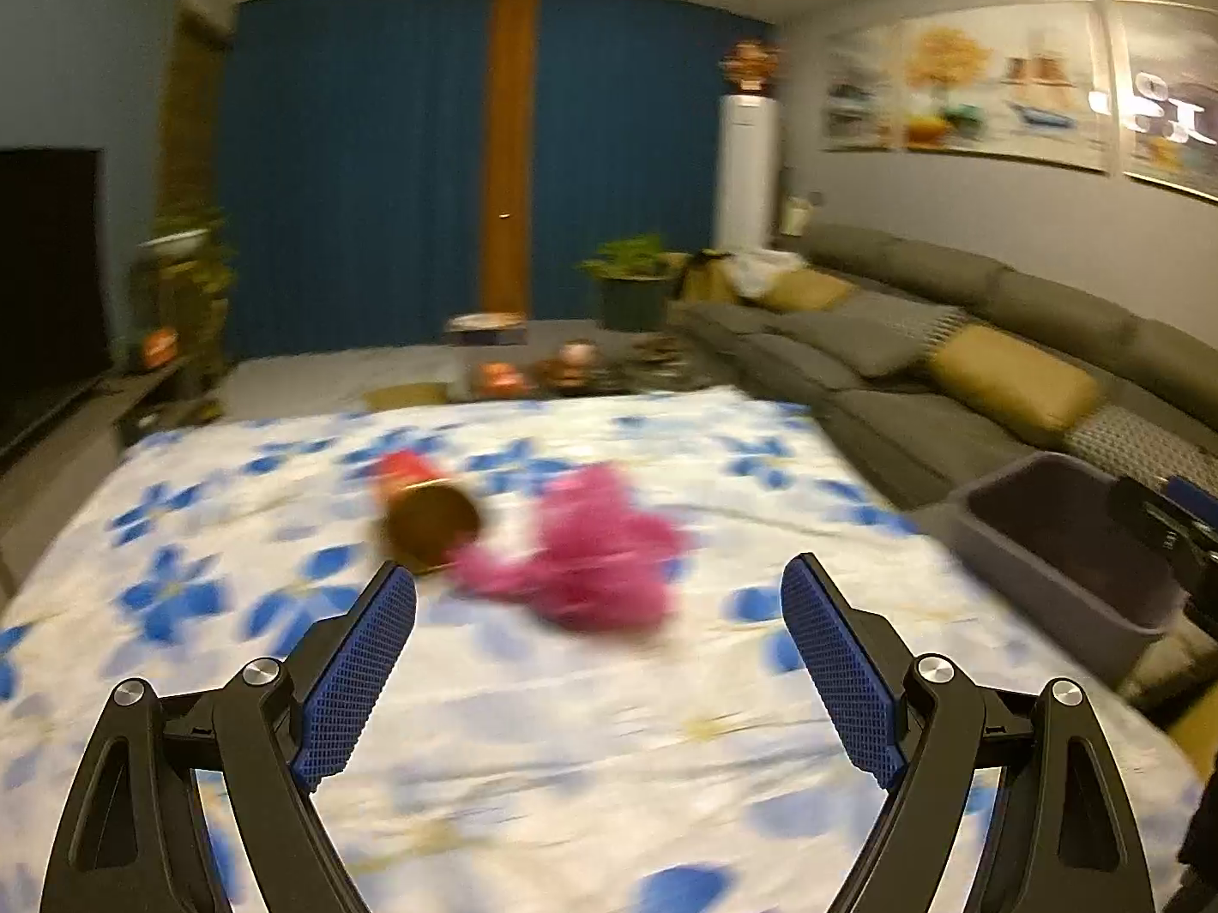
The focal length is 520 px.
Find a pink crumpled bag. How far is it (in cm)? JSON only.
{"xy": [606, 543], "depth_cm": 27.5}
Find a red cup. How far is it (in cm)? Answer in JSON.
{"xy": [426, 518], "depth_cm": 31.0}
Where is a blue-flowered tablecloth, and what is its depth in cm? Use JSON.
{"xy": [572, 749], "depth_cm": 20.9}
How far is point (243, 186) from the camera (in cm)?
230.8
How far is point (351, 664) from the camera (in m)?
0.077
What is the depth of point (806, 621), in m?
0.096
